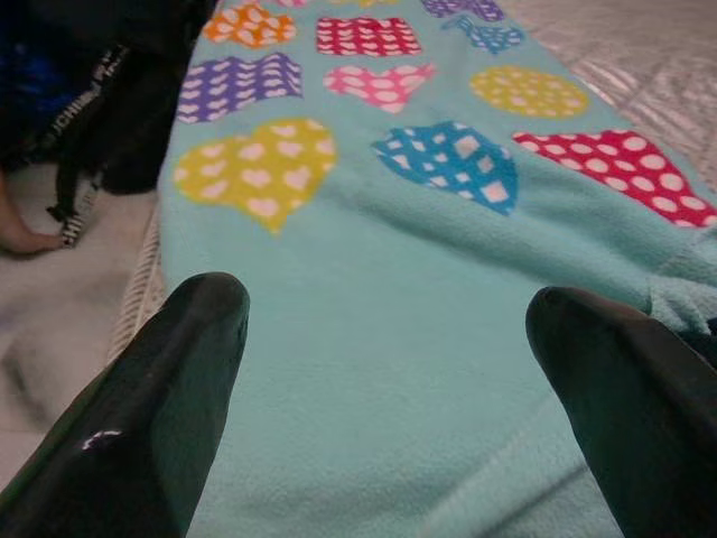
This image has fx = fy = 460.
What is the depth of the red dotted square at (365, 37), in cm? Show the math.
True size ≈ 13.6 cm
Edge pixels: (317, 37), (416, 37)
Size in pixels = 416 - 317 = 99 px
Distance = focal length * true size / size in pixels = 460 * 13.6 / 99 = 63.2 cm
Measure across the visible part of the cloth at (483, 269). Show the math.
True size ≈ 33.3 cm
Edge pixels: (165, 269), (695, 269)
Size in pixels = 695 - 165 = 530 px
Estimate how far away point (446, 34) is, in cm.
64.7
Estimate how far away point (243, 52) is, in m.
0.529
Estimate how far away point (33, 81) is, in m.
1.030
